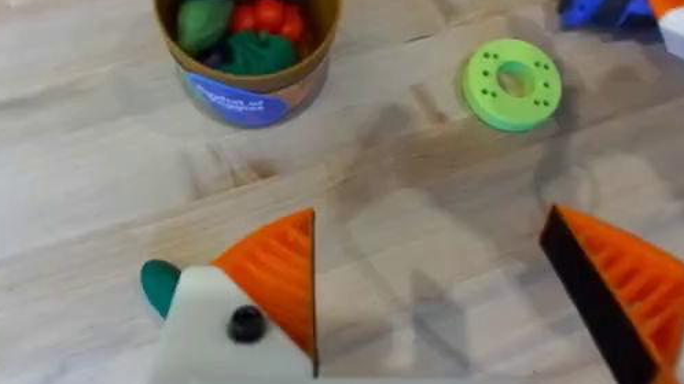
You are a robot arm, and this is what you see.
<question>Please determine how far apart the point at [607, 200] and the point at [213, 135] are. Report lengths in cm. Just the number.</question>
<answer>35.6</answer>
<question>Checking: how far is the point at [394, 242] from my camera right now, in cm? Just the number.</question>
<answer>42.4</answer>
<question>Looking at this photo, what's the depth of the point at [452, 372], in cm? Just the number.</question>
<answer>39.9</answer>
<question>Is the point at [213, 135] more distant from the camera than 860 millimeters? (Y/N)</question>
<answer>N</answer>
